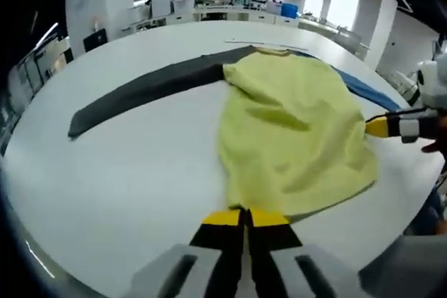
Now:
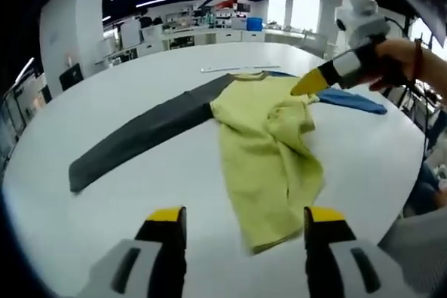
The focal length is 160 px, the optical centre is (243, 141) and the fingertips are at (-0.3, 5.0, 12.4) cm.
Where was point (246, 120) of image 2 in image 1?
[261, 86]
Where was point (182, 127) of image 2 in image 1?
[189, 84]
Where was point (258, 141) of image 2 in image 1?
[268, 108]
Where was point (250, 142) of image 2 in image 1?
[259, 107]
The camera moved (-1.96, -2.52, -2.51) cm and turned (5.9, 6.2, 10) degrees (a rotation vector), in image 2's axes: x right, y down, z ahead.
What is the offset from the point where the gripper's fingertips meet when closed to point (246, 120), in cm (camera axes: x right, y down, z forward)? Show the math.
Match in image 1: (261, 86)
Lens distortion: too large to triangulate
Depth ≈ 27.0 cm
Right of the camera ≈ 0.6 cm
Down from the camera ≈ -3.7 cm
Offset = (right, down, depth) - fingertips = (0.6, -3.7, 27.0) - (-0.3, 5.0, 12.4) = (0.9, -8.7, 14.6) cm
If I closed now, would that point be between the fingertips? no
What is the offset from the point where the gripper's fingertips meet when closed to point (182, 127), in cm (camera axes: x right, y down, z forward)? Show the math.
Match in image 1: (189, 84)
Lens distortion: too large to triangulate
Depth ≈ 26.1 cm
Right of the camera ≈ -10.7 cm
Down from the camera ≈ -2.6 cm
Offset = (right, down, depth) - fingertips = (-10.7, -2.6, 26.1) - (-0.3, 5.0, 12.4) = (-10.4, -7.6, 13.7) cm
If I closed now, would that point be between the fingertips? no
